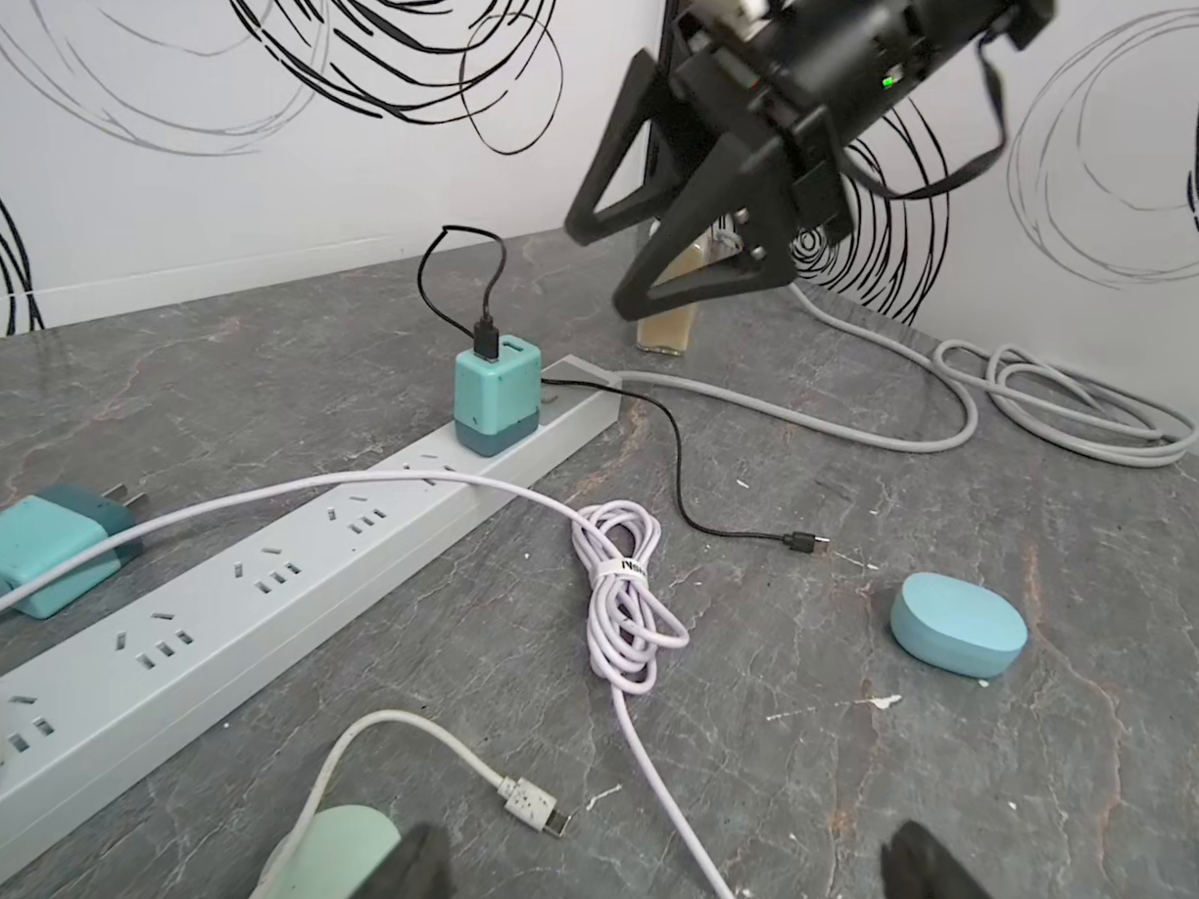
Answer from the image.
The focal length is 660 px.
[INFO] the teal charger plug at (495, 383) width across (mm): 41
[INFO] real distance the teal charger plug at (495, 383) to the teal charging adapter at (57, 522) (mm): 185
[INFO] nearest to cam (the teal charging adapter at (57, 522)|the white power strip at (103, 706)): white power strip
